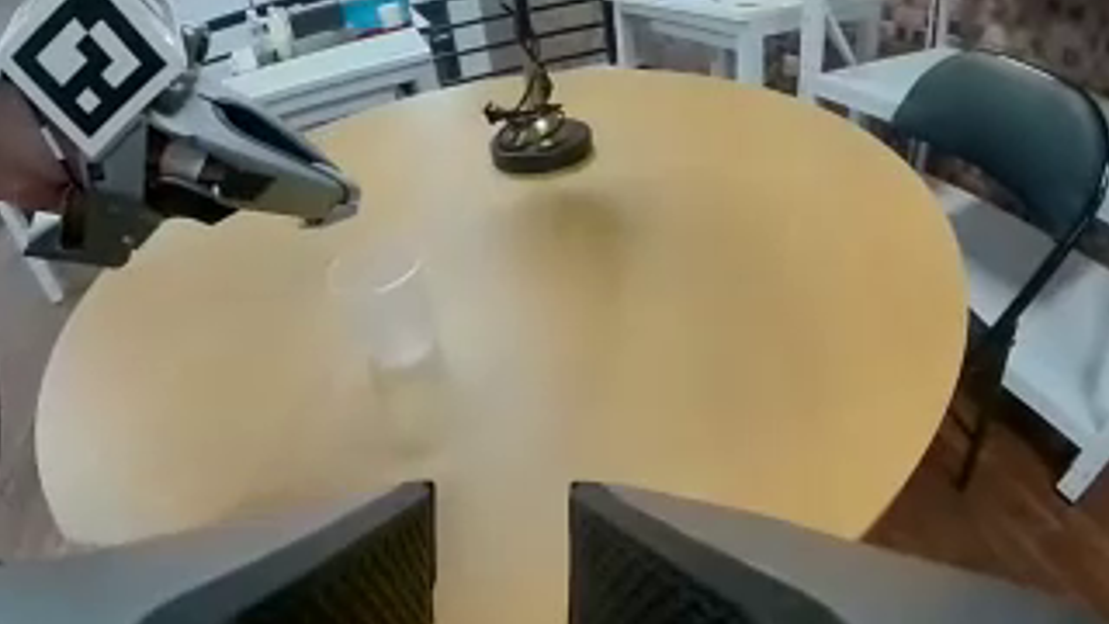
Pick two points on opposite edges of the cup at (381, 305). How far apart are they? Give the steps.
Physical size ≈ 9.3 cm
Edges: (369, 243), (394, 369)
Size in the image = √((394 - 369)² + (369 - 243)²) = 128 px
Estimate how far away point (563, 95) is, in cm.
87.5
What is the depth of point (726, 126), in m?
0.647
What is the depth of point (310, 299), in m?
0.470
